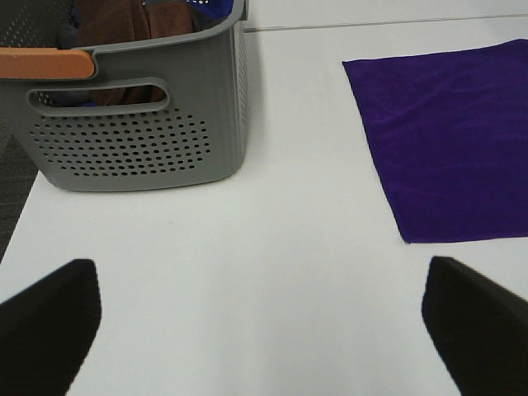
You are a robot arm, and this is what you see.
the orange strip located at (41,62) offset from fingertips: 17 centimetres left, then 4 centimetres up, then 23 centimetres forward
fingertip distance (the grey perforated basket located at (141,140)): 31 centimetres
